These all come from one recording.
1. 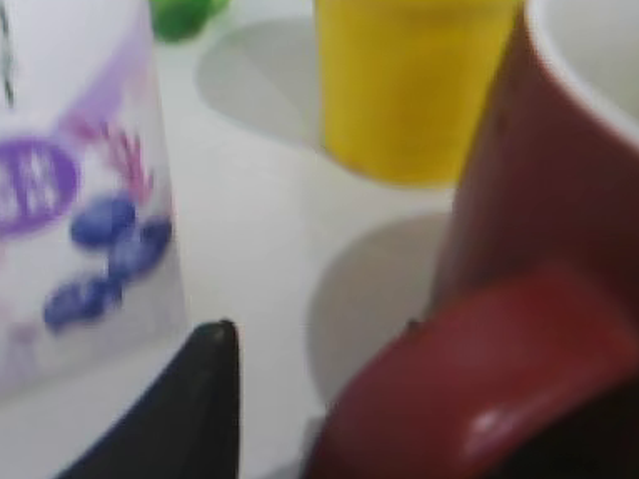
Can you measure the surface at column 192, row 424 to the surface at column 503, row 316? 35 mm
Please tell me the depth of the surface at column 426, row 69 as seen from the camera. 177 mm
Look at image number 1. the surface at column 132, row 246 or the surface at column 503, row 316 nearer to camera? The surface at column 503, row 316
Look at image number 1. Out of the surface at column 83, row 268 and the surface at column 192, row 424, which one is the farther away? The surface at column 83, row 268
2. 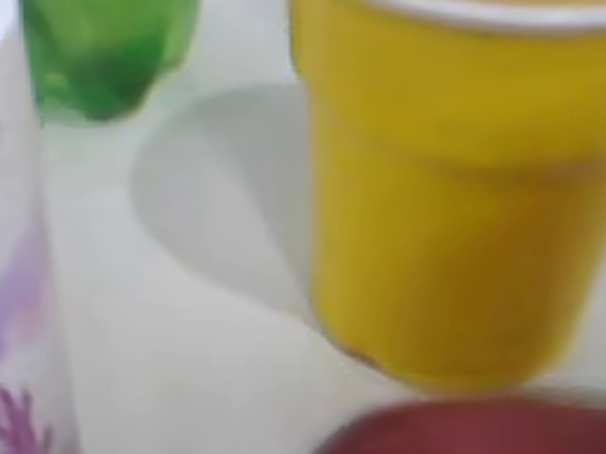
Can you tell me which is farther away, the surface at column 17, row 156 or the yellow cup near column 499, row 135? The yellow cup near column 499, row 135
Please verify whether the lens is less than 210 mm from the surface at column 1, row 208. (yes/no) Yes
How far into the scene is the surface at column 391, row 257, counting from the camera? 176 mm
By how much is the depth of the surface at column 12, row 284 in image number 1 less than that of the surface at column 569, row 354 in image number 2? 58 mm
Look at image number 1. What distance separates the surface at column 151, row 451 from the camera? 84 mm
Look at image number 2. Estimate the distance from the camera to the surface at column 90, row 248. 222 mm
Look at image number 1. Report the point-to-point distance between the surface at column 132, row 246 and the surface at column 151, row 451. 67 mm
